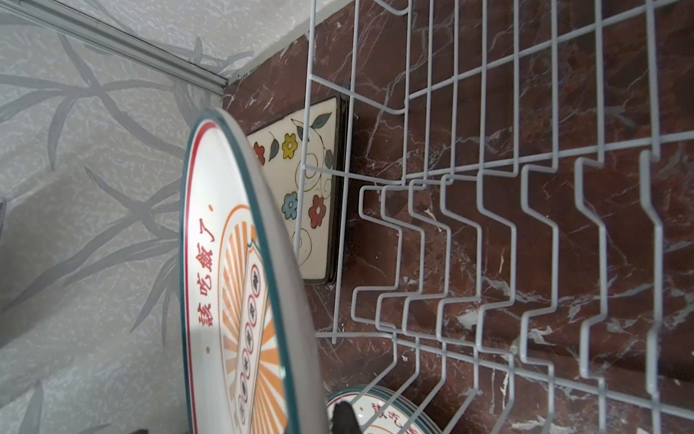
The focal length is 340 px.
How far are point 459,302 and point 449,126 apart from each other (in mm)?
157

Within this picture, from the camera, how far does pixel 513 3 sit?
316 mm

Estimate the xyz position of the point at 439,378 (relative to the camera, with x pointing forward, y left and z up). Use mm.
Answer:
(316, -83, -139)

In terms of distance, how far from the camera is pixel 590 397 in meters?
0.24

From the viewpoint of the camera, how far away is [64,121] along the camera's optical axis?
561 mm

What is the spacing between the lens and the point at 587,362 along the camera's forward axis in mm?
247

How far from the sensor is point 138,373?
635mm

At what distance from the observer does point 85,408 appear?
0.57m

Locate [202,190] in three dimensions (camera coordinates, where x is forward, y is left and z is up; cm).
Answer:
(17.1, 7.6, 1.3)

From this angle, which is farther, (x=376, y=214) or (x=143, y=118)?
(x=143, y=118)

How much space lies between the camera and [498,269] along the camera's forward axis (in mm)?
294

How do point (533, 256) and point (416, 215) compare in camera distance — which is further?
point (416, 215)

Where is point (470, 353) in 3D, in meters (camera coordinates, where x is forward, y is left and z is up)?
(0.301, -0.105, -0.111)

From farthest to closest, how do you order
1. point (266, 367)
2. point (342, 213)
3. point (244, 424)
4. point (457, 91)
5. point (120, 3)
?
point (120, 3) → point (342, 213) → point (457, 91) → point (244, 424) → point (266, 367)

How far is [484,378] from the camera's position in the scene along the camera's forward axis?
291 mm

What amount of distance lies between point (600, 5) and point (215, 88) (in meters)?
0.69

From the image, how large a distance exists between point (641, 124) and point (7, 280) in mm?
804

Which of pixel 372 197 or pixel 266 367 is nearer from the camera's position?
pixel 266 367

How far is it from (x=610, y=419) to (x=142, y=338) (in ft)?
2.36

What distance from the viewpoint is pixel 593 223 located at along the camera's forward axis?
0.838 ft

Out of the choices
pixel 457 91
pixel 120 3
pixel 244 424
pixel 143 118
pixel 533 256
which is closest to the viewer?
pixel 244 424

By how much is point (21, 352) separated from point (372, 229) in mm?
611

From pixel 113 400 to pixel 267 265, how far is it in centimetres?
75.7
